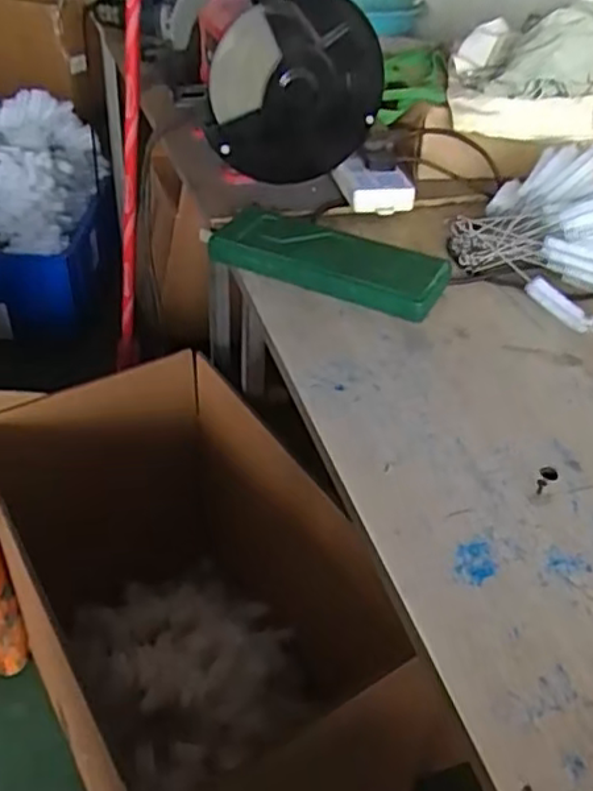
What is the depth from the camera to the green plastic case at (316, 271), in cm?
83.0
